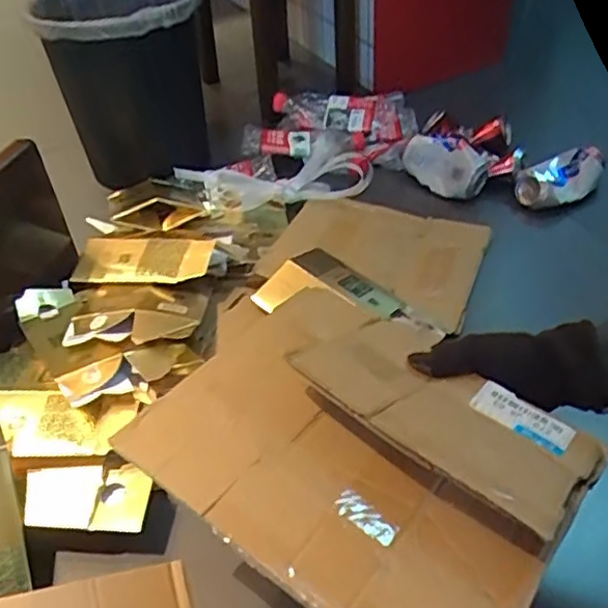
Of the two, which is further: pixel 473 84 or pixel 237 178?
pixel 473 84

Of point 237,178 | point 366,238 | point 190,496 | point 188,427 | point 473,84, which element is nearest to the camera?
point 190,496

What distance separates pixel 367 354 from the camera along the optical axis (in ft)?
1.70

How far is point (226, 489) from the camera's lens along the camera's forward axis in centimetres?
43.3

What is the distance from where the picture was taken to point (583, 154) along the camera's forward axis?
3.664ft

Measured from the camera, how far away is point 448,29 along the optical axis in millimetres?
1422

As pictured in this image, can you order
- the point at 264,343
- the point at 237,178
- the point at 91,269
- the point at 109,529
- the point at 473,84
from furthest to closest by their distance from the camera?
the point at 473,84
the point at 237,178
the point at 91,269
the point at 109,529
the point at 264,343

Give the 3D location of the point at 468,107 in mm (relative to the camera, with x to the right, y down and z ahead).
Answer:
(326, -390, 1286)

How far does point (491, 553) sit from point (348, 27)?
3.940 feet

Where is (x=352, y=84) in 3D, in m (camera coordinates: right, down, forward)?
(0.105, -0.480, 1.418)

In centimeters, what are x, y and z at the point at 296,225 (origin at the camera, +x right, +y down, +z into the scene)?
(-1.2, -12.2, 100.8)

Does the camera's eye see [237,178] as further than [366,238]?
Yes

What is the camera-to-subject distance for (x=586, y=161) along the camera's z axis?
1108mm

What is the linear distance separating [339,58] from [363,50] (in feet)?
0.18

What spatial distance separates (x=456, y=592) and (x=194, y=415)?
0.22m

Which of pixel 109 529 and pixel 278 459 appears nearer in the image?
pixel 278 459

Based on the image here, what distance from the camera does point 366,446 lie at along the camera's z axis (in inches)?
18.19

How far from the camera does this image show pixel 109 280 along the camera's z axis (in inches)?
34.57

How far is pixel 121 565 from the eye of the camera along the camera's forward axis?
25.73 inches

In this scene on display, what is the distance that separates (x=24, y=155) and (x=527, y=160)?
2.623 ft

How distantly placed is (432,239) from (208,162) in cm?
85.2

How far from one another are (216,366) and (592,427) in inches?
17.51

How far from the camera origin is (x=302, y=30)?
1.64 metres
